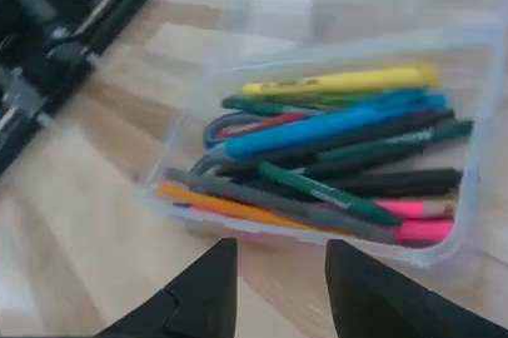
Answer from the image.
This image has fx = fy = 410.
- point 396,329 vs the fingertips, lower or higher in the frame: lower
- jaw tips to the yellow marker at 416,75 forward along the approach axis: 13.4 centimetres
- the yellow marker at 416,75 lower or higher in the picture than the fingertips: higher
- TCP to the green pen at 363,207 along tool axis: 8.9 centimetres
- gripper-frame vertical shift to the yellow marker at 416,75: 3.4 centimetres up
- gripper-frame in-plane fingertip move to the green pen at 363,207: 4.8 centimetres right / 2.5 centimetres down
